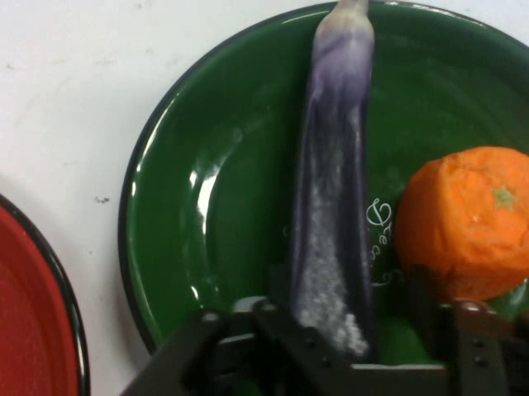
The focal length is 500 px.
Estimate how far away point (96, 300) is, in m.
0.239
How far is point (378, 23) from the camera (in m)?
0.254
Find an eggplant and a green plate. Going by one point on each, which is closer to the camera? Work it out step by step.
Eggplant: at (335, 164), depth ~ 20.5 cm
Green plate: at (206, 198), depth ~ 24.8 cm
Comparison: 20.5 < 24.8
Closer to the camera: eggplant
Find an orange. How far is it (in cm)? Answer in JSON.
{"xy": [466, 223], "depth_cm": 18.9}
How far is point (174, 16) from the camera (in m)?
0.297
